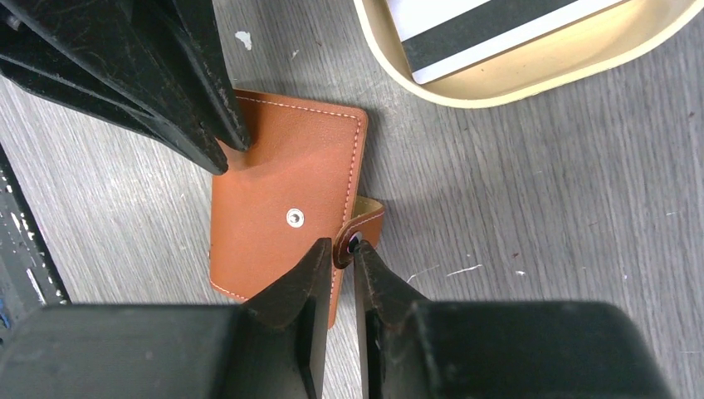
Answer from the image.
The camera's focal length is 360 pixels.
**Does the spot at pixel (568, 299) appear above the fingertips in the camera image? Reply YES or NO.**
NO

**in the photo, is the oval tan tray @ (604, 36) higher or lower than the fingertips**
higher

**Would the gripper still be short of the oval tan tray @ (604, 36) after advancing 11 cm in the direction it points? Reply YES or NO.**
NO

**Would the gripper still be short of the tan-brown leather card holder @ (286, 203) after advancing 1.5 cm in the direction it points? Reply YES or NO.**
YES

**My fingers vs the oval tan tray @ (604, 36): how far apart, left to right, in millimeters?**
right: 96 mm

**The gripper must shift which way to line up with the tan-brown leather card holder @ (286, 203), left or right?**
left

